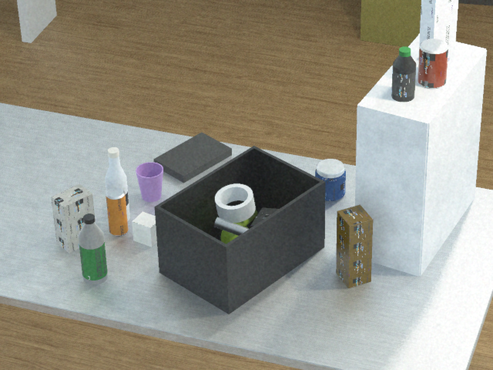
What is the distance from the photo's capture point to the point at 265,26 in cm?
696.4

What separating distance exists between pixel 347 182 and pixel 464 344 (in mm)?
757

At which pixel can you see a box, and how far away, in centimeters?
(71, 215), 399.9 centimeters

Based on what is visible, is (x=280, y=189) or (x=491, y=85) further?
(x=491, y=85)

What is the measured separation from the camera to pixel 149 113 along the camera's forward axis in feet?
20.889

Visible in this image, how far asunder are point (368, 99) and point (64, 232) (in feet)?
3.016

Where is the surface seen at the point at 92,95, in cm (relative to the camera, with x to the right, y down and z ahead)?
(-67.9, -39.5, 650.1)

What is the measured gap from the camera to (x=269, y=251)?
3.858m

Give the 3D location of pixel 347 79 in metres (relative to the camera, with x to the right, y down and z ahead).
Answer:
(0.446, -0.466, 6.556)

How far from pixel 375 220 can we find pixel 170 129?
246.8 centimetres

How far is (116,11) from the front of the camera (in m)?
7.114

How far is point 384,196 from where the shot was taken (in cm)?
385.2

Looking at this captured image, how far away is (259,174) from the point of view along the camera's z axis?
4.099m

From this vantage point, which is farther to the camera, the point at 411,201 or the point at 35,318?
the point at 35,318

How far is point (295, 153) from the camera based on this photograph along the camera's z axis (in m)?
6.091

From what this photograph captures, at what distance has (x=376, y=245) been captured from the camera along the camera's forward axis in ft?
12.980

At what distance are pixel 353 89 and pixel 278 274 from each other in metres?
2.668

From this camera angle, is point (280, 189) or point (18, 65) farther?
point (18, 65)
